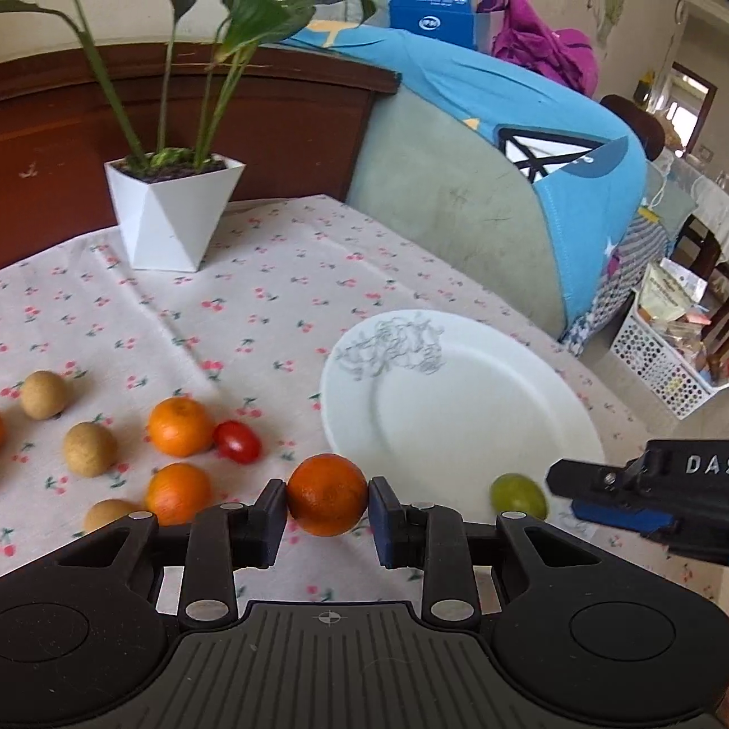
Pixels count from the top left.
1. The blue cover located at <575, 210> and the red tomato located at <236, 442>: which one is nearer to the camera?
the red tomato
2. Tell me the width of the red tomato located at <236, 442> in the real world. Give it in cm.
2.6 cm
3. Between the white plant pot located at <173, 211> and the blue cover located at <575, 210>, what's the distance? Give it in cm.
35.4 cm
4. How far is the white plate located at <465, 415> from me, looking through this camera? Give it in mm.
263 mm
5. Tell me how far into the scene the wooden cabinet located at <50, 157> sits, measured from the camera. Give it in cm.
23.9 cm
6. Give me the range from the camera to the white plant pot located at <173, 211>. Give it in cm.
26.5 cm
